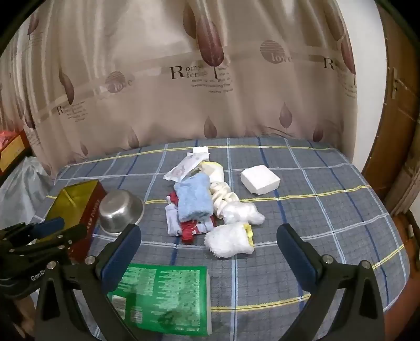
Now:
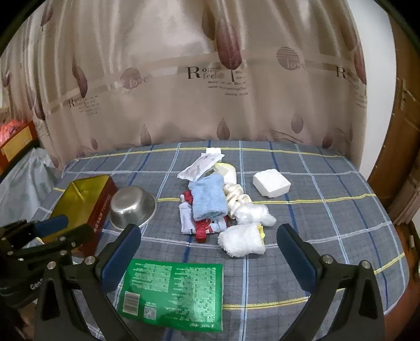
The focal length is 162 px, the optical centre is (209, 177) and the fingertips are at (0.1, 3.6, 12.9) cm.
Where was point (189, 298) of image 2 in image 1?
[174, 301]
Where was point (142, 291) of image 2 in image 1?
[128, 294]
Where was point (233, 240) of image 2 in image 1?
[219, 241]
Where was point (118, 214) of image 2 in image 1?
[106, 219]
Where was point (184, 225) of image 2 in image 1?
[170, 227]
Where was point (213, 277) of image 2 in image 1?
[196, 280]
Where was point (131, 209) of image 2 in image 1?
[119, 213]
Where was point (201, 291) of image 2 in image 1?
[185, 294]
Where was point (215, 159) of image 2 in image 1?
[200, 158]
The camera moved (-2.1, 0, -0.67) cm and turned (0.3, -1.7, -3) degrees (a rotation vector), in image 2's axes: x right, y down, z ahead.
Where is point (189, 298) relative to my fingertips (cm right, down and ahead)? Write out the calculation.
Match in image 1: (174, 301)
Lens distortion: too large to triangulate
Depth by eye ~ 15.0 cm
Right of the camera ~ -2.2 cm
Down from the camera ~ 14.1 cm
Offset = (right, down, depth) - fingertips = (-2.2, 14.1, 15.0) - (0.1, 3.6, 12.9) = (-2.3, 10.5, 2.1) cm
Between the fingers? no
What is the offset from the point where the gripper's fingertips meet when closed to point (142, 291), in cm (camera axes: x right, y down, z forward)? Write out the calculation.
Match in image 1: (128, 294)
Lens distortion: too large to triangulate
Depth by eye ~ 15.3 cm
Right of the camera ~ -8.3 cm
Down from the camera ~ 14.2 cm
Offset = (right, down, depth) - fingertips = (-8.3, 14.2, 15.3) - (0.1, 3.6, 12.9) = (-8.4, 10.6, 2.4) cm
Between the fingers? no
